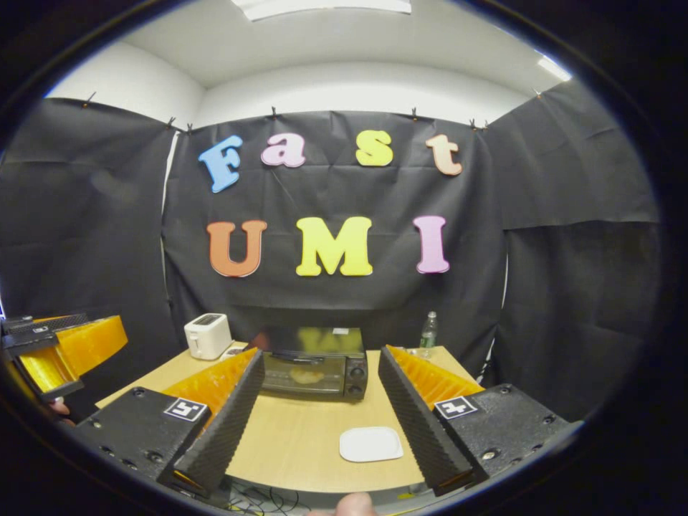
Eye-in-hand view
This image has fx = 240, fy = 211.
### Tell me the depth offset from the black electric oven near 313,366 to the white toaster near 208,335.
Approx. 5.9 inches

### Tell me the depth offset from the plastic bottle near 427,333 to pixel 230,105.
Approx. 8.8 inches

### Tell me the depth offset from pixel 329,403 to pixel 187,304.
Approx. 16.7 inches

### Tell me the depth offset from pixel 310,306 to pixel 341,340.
Approx. -16.3 inches

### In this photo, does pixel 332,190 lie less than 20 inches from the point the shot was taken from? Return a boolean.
False

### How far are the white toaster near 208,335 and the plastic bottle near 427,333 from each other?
Approx. 33.4 inches

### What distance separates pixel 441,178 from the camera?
Approx. 45.1 inches

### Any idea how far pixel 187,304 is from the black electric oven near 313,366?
Approx. 33.4 inches

